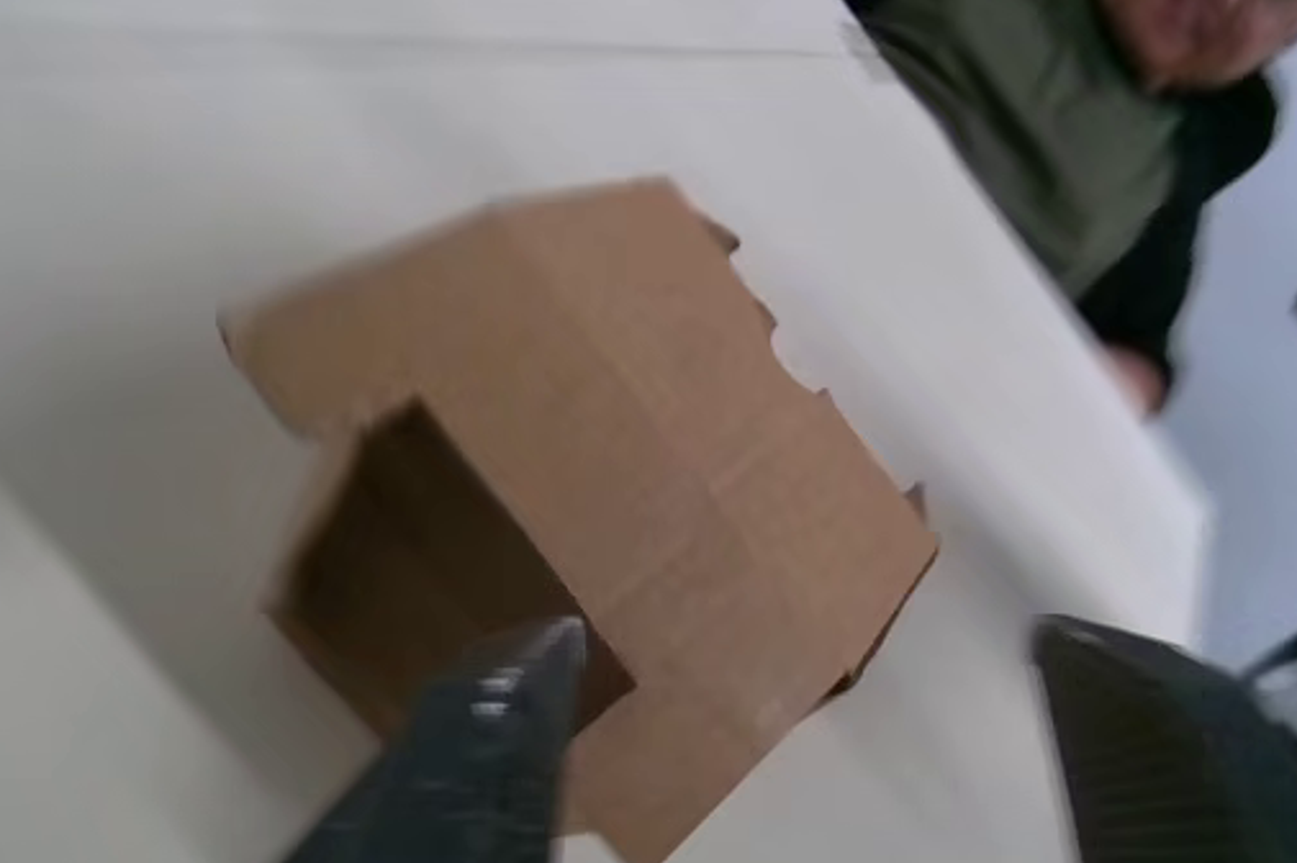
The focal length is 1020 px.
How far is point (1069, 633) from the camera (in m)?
0.095
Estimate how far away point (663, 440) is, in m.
0.179
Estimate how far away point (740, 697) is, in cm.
16.3
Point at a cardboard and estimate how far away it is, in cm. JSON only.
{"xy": [563, 419], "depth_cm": 16.5}
